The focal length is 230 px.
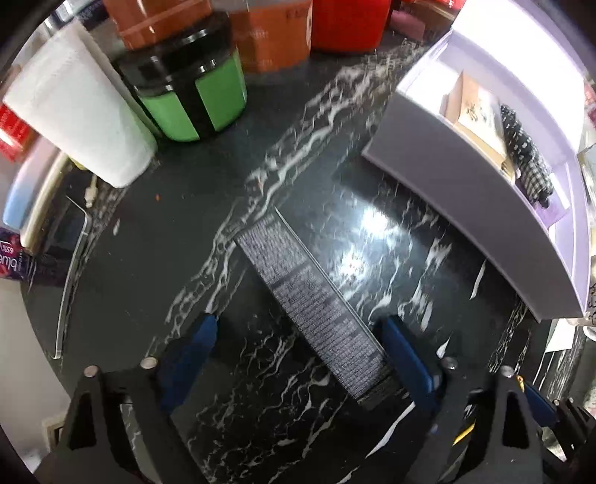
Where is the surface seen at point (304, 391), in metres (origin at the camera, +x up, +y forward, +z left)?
(-0.071, 0.101, -0.004)

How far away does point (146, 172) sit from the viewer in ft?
0.434

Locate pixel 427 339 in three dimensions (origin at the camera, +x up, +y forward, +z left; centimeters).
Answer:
(-4.9, 10.5, -7.3)

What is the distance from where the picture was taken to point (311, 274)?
115 mm

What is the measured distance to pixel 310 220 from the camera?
12.2 cm

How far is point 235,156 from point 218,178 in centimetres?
1.9

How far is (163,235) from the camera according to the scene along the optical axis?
0.398 feet

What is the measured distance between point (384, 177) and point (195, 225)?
11.7 cm

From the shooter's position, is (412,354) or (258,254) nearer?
(412,354)

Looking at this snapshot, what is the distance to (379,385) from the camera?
0.100m

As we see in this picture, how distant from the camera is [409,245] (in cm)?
11.8

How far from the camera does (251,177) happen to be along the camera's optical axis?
0.129 meters

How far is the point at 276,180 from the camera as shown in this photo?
12.8 cm

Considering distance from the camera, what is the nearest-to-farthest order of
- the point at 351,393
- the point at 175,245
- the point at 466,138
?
the point at 466,138 < the point at 351,393 < the point at 175,245

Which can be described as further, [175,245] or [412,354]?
[175,245]

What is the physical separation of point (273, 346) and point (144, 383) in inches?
2.58

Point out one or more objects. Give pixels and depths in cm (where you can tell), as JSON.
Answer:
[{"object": "green-and-black jar", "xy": [194, 89]}, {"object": "white paper roll", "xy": [78, 108]}, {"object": "flat grey-printed black box", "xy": [317, 305], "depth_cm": 11.1}]

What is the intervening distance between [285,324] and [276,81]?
0.602 ft
